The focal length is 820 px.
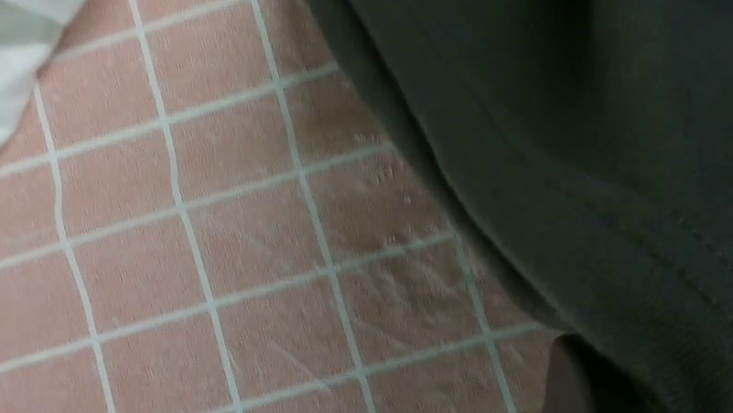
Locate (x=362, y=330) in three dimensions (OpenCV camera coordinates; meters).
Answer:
(-0.001, 0.045, 0.305)

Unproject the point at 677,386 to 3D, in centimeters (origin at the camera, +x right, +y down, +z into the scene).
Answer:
(3.6, 2.1, 10.0)

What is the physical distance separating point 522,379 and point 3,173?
21.5cm

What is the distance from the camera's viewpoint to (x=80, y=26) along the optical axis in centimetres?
32.7

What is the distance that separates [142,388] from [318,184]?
0.336 ft

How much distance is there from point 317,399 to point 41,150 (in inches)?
5.78

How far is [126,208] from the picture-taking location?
317 millimetres

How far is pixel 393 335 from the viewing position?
30.3cm

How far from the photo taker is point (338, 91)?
12.36 inches

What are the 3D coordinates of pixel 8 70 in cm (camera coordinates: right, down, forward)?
(-13.9, -5.3, 31.4)

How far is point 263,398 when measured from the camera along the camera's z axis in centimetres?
30.6

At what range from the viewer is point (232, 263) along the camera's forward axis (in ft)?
1.021

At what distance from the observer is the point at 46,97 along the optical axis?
12.81 inches

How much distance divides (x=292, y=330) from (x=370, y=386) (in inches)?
1.38

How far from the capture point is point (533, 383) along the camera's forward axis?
0.297 m

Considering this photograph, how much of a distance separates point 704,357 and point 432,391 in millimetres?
209

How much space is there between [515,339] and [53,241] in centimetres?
18.0

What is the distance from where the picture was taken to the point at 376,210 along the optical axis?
12.14 inches
